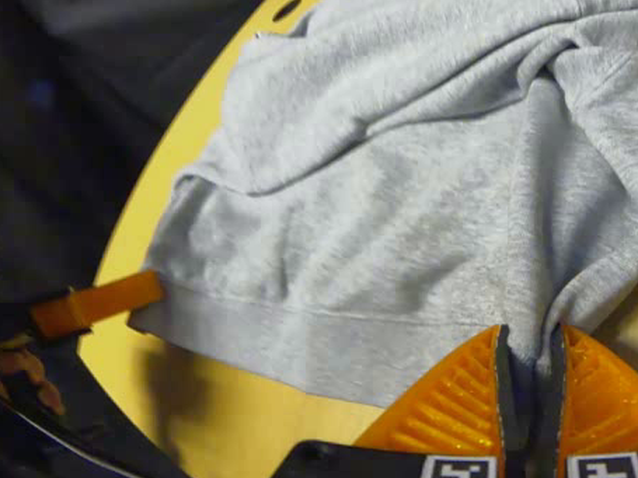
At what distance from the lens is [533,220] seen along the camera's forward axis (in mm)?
155

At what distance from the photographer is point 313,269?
27.1 cm

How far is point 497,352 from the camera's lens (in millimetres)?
126

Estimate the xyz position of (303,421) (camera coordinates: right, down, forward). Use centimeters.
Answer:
(-2.2, 12.3, 25.5)

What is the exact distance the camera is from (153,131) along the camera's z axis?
96.7cm

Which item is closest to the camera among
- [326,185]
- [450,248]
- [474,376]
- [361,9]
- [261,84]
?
[474,376]

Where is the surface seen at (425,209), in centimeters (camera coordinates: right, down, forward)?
(5.7, -1.8, 23.4)

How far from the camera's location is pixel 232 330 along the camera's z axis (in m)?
0.310

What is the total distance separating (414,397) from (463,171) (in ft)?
0.522

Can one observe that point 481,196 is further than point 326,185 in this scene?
No

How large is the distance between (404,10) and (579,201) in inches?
8.20

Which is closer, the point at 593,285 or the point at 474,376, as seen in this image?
the point at 474,376

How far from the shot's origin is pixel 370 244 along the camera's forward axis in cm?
24.8

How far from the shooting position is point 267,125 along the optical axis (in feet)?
1.160

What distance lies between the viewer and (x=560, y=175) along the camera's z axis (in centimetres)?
16.7

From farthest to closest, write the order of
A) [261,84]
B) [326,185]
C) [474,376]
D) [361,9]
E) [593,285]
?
[361,9]
[261,84]
[326,185]
[593,285]
[474,376]

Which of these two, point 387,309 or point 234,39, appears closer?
point 387,309

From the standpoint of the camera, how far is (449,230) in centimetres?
22.0

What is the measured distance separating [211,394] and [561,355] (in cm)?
28.5

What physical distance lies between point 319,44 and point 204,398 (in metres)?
0.322

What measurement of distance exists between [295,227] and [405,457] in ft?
0.766

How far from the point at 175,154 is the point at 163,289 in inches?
11.52

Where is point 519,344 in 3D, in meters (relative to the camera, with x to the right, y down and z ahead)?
(0.061, 0.041, 0.133)
